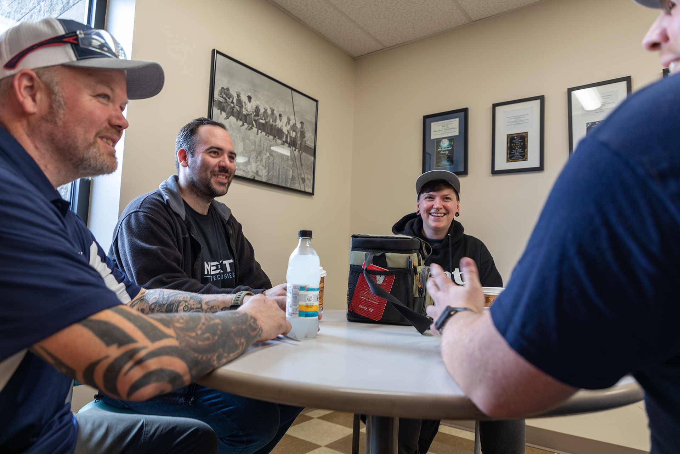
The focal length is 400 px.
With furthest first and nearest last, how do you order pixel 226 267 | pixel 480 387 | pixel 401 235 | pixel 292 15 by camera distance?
pixel 292 15, pixel 226 267, pixel 401 235, pixel 480 387

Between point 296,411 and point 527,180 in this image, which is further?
point 527,180

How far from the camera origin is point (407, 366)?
2.59ft

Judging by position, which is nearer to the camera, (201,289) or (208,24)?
(201,289)

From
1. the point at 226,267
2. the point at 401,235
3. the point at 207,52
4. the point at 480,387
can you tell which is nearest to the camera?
the point at 480,387

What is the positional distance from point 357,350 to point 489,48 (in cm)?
279

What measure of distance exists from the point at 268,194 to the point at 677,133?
2.54 metres

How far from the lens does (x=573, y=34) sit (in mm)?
2625

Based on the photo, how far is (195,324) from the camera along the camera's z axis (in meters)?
0.77

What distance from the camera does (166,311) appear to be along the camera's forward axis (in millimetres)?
1167

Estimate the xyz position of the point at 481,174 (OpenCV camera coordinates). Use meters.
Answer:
(1.02, -0.38, 2.88)

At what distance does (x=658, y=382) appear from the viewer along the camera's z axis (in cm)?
50

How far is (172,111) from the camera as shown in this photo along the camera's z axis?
2.21m

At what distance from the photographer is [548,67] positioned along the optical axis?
2.69m

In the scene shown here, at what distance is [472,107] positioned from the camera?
2965 millimetres

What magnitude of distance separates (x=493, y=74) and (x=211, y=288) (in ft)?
8.26

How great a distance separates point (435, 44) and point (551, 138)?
4.04ft

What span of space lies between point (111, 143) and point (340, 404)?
36.0 inches

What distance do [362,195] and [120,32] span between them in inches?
83.0

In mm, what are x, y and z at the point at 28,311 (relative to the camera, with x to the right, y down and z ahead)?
(-456, 124, 582)

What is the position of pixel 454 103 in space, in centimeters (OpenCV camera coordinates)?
(88, -95, 306)

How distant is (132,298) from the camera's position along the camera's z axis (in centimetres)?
117

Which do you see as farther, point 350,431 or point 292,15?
point 292,15
